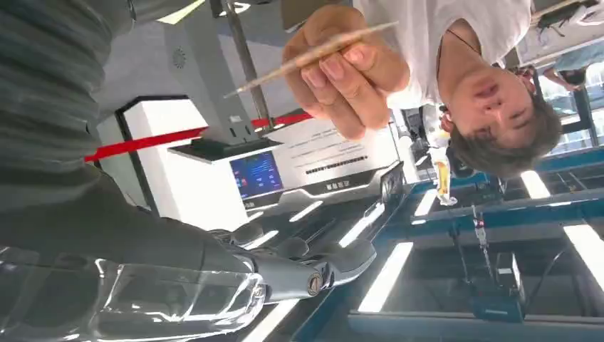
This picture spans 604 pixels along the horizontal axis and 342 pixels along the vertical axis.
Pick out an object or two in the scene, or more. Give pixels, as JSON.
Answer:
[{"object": "card", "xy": [314, 50]}]

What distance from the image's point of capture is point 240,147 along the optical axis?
1722 millimetres
